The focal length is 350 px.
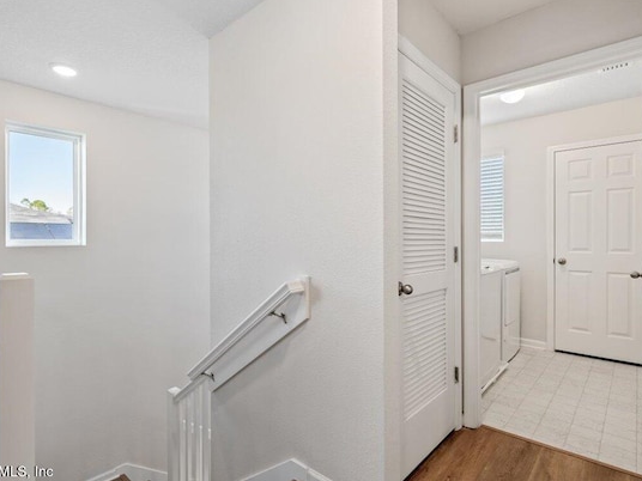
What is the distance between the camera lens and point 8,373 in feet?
3.22

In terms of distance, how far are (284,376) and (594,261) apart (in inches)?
137

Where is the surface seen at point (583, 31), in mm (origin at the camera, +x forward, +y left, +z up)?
(1861, -1341, 1071)

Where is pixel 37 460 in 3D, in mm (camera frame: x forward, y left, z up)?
(2781, 2334, -1808)

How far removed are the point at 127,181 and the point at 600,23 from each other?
372cm

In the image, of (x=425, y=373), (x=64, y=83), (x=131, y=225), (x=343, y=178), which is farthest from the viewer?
(x=131, y=225)

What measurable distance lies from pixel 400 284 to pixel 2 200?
3.10 m

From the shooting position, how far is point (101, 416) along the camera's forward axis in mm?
3154

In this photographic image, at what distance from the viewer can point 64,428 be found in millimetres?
2921

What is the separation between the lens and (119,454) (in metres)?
3.26

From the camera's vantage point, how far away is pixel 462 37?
2232 mm

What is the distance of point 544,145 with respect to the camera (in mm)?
3909

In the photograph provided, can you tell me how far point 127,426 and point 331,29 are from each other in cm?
381

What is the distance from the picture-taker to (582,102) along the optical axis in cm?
356

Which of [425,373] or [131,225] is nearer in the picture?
[425,373]

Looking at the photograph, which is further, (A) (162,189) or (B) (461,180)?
(A) (162,189)

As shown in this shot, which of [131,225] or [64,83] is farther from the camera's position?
[131,225]

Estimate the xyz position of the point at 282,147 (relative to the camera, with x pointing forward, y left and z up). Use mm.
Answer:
(1749, 199, 465)

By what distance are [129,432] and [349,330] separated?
3.13m

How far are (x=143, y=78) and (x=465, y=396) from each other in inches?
127

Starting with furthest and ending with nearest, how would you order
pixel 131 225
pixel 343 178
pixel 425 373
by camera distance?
1. pixel 131 225
2. pixel 425 373
3. pixel 343 178

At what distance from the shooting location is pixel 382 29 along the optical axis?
1.38 metres

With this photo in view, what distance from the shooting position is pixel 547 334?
151 inches
